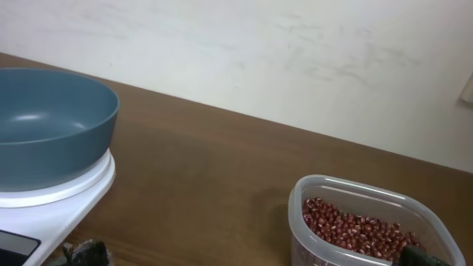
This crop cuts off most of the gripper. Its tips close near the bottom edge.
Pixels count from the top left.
Input: Would a 20 centimeters advance of the TCP along its approach vector fall short of the bowl near (36, 125)? (yes/no)
Output: yes
Input: So is the bowl near (36, 125) left of the fingers, or right of them?
Output: left
